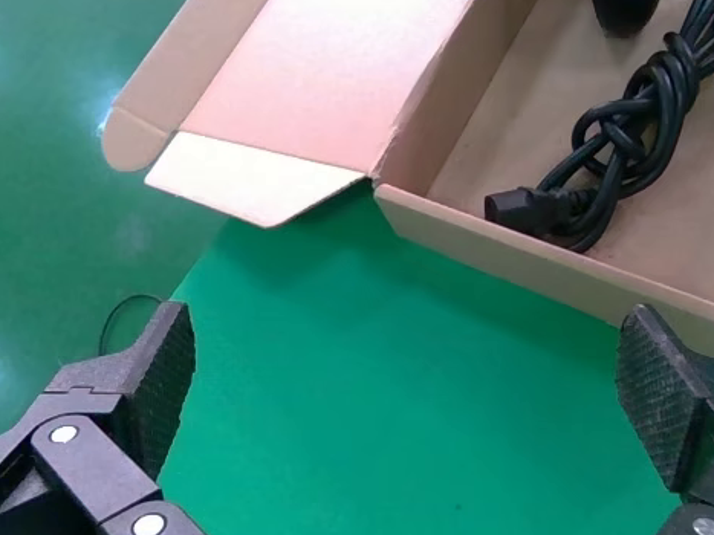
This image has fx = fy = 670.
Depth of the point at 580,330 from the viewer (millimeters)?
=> 312 millimeters.
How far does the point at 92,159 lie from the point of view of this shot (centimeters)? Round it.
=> 44 centimeters.
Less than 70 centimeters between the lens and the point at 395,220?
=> Yes.
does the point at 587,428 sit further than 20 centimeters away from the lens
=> Yes.
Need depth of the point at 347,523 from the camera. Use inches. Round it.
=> 12 inches.
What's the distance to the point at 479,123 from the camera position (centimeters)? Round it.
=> 36 centimeters.
